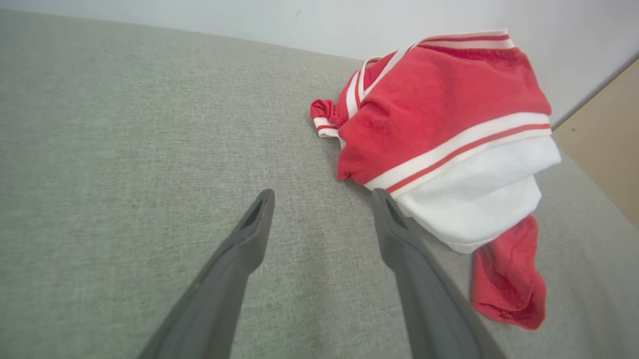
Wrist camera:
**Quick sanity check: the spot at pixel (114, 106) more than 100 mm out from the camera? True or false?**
true

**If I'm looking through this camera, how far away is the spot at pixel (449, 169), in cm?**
15.4

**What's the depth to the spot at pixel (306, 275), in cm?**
14.0

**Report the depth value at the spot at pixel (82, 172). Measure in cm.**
12.9

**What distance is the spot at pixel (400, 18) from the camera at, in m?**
0.503

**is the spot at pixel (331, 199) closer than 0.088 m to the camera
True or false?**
false

